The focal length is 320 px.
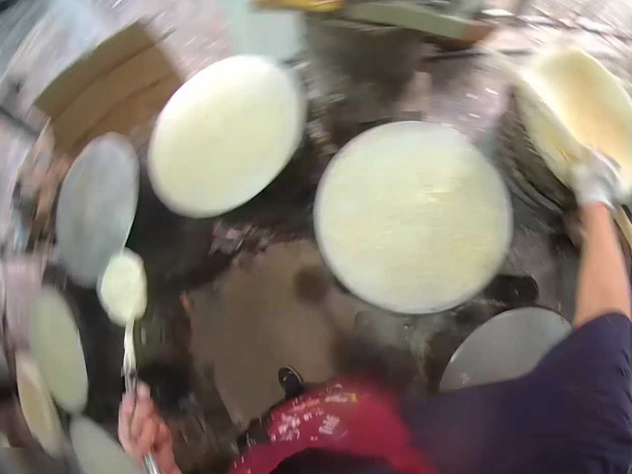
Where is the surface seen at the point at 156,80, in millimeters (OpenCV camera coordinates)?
(-953, -862, 1465)

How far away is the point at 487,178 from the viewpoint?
573 mm

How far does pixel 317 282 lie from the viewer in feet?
4.233

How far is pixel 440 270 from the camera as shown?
545mm

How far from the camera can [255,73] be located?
2.015ft

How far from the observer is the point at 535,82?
0.536 meters

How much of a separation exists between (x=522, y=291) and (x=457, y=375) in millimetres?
397

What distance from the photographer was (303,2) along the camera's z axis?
59.9 cm

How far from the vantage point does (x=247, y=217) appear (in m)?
1.048

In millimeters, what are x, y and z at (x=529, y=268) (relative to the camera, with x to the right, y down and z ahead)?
(988, 144, 1221)

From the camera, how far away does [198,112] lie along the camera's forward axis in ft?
1.964

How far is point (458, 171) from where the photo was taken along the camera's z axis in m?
0.580

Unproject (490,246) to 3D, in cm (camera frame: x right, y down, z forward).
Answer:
(33.8, 1.7, 54.6)

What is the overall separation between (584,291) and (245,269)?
1221 millimetres

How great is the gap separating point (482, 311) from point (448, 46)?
1.403 m
